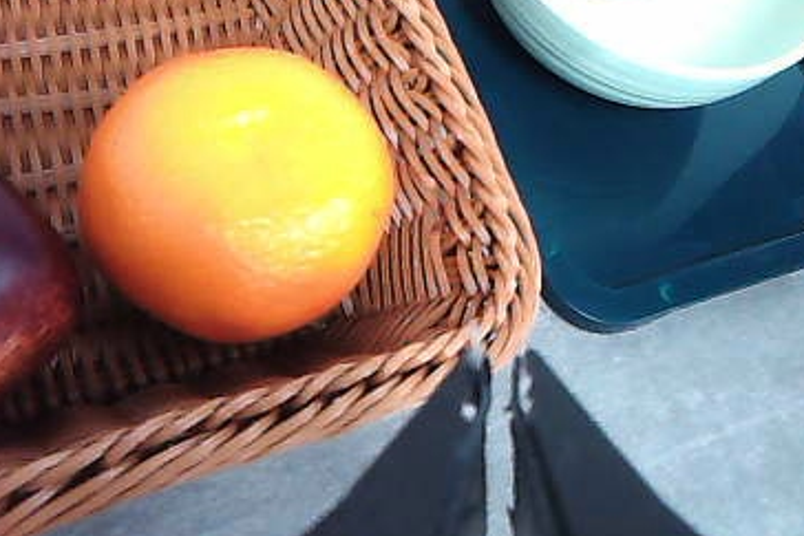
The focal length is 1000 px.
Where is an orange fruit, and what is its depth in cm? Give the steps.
Location: (239, 184)
Endpoints: (108, 114), (366, 268)
Apparent span = √((366 − 108)² + (268 − 114)²) = 300 px
Physical span ≈ 7.3 cm
Depth = focal length × physical span / apparent span = 1000 × 7.3 / 300 = 24.3 cm
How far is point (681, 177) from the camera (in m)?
0.370
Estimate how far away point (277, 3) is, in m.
0.327
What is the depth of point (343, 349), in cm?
26.1
